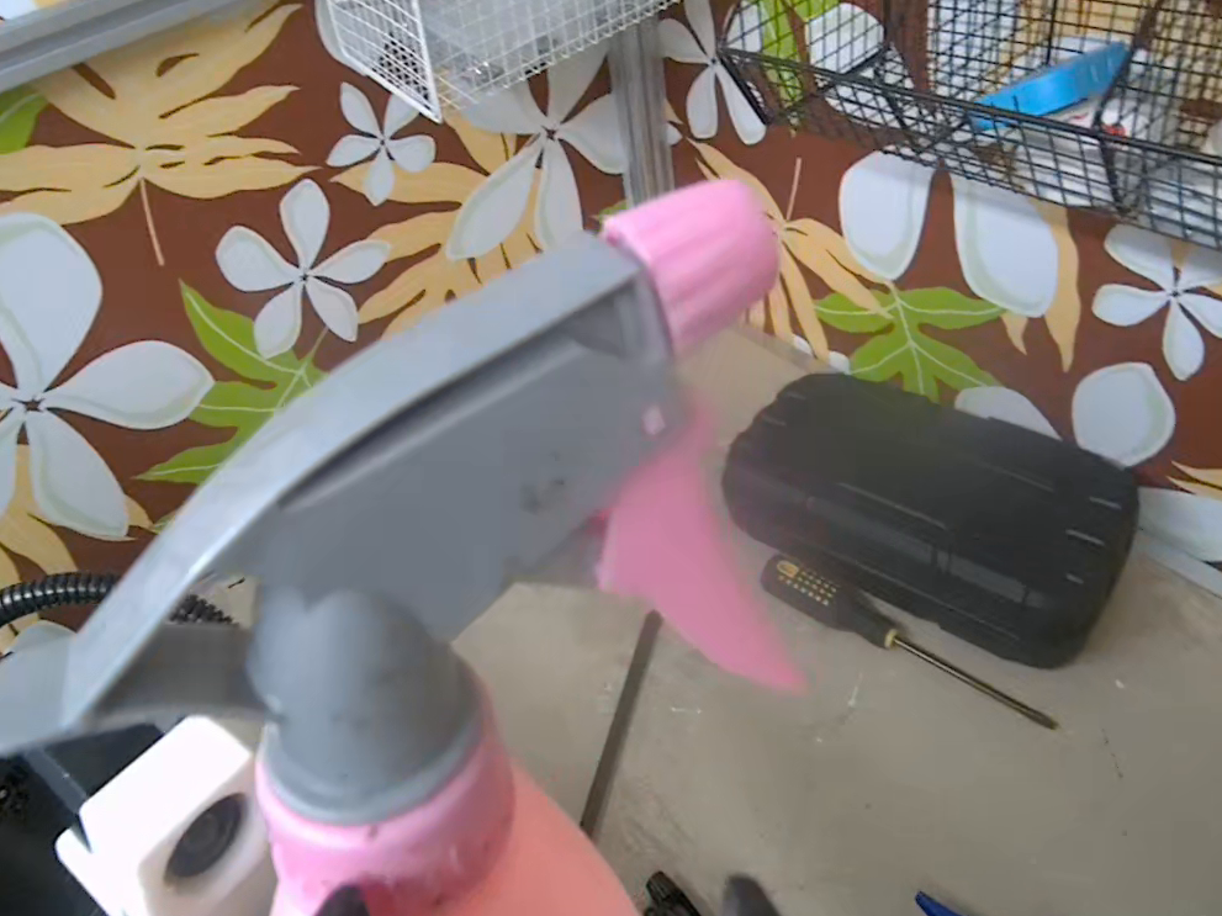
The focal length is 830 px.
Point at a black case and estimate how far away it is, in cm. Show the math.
Location: (963, 514)
Edges: (883, 599), (970, 414)
Size in the image = √((970 - 883)² + (599 - 414)²) = 204 px
Actual size ≈ 14.1 cm
Depth = focal length · actual size / size in the image = 830 · 14.1 / 204 = 57.4 cm
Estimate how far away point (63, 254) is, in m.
0.606
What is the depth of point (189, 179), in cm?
63.4
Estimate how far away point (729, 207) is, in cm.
12.2
